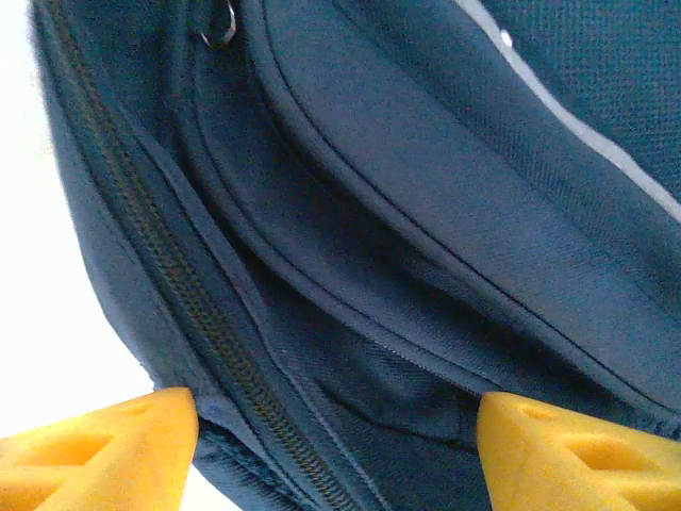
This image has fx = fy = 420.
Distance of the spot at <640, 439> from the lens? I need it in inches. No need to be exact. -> 3
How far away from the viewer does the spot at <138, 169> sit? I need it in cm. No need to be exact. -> 9
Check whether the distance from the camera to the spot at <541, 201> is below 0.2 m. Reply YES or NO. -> YES.
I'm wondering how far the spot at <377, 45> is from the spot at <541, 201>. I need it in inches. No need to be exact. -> 2
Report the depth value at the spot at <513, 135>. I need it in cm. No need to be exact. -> 11
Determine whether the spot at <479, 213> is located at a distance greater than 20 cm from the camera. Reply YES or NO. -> NO.
